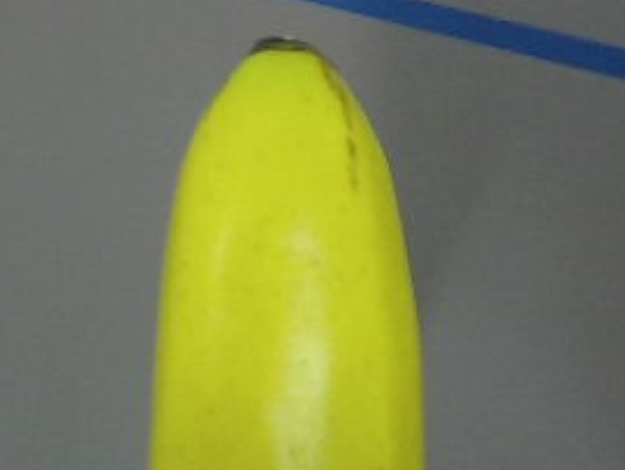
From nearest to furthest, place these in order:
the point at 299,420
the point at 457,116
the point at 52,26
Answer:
the point at 299,420
the point at 457,116
the point at 52,26

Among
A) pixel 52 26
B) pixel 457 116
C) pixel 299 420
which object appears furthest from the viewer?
pixel 52 26

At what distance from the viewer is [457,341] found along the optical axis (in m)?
0.390

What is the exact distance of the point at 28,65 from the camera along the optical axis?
425 millimetres

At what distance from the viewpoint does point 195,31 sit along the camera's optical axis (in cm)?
40.1

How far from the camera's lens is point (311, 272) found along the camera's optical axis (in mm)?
153

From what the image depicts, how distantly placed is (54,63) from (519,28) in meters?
0.182

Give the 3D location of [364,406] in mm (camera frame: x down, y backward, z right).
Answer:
(23, -150, 7)

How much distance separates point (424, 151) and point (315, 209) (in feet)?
0.757

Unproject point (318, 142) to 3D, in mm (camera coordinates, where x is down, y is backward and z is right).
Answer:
(-14, -163, 1)

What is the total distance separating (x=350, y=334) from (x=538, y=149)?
0.772ft

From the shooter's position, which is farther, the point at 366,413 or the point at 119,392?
the point at 119,392

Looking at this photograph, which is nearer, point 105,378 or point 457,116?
point 457,116

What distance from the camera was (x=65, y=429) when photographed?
445 millimetres

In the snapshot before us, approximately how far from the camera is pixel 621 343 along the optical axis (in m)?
0.374

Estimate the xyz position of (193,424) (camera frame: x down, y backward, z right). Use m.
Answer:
(0.027, -0.153, -0.017)

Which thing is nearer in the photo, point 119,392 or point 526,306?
point 526,306

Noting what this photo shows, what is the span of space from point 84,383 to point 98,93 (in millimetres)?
120

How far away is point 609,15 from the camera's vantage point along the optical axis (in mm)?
359

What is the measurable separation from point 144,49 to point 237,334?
27.6 centimetres

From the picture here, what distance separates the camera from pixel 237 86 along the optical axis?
17.4 cm

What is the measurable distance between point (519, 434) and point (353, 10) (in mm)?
160

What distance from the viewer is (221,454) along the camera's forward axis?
0.490ft
